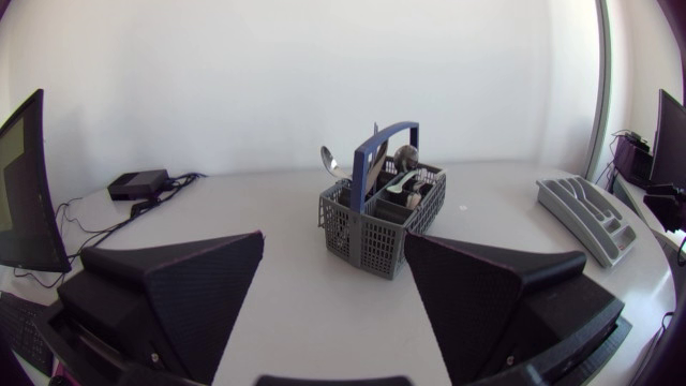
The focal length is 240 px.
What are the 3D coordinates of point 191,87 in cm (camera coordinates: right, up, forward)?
(-44.2, 27.3, 63.2)

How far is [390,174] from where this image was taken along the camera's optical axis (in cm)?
44.3

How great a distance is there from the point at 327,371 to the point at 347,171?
0.589 m

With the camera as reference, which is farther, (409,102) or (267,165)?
(267,165)

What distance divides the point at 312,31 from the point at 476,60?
0.535 metres

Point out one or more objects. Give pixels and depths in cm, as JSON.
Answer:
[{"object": "spoon", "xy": [328, 161], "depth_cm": 41.4}]

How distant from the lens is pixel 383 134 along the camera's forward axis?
0.348 metres

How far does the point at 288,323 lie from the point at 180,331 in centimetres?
30.1

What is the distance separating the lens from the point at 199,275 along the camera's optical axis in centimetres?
6.2

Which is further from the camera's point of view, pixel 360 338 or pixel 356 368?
pixel 360 338

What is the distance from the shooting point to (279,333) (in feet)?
0.920

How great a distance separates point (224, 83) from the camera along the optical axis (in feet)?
2.097

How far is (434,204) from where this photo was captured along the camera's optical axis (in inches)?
16.34

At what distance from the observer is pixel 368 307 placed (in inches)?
12.65

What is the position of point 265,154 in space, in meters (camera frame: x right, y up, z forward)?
(-0.213, 0.063, 0.745)

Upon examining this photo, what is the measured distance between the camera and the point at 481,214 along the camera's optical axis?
50.1 cm

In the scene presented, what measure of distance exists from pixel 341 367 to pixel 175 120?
80.7 centimetres
